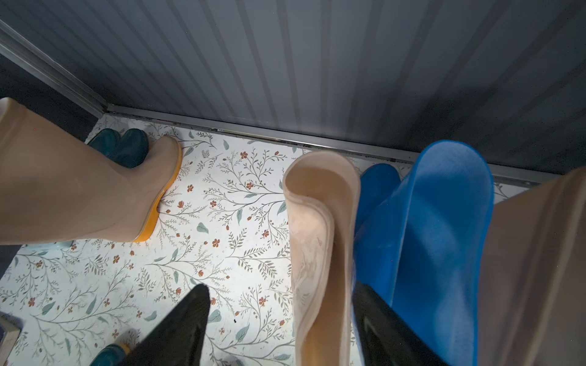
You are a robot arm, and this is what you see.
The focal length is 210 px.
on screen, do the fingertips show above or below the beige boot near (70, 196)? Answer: below
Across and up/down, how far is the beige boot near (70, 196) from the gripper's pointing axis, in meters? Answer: 0.328 left, then 0.073 down
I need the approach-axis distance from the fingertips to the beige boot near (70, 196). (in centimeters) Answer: 20.4
